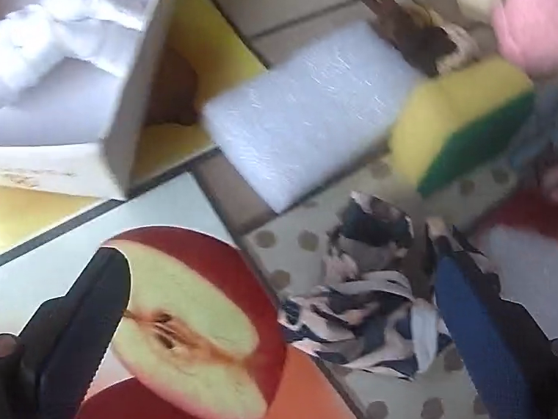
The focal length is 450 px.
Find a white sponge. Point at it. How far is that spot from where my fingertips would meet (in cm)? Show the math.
Where the fingertips would meet: pixel (281, 260), depth ≈ 13.1 cm
White sponge: pixel (296, 124), depth ≈ 17.0 cm
Ahead = object depth − fingertip depth = 17.0 − 13.1 = 3.9 cm
Right of the fingertips ≈ 0.6 cm
Down from the fingertips ≈ -4.1 cm
Straight-line distance = √(ahead² + right² + down²) = √(3.9² + 0.6² + (-4.1)²) = 5.7 cm
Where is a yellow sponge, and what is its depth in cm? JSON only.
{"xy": [460, 117], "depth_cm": 15.4}
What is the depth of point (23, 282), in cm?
14.4
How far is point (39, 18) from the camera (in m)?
0.157
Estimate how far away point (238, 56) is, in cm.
21.3
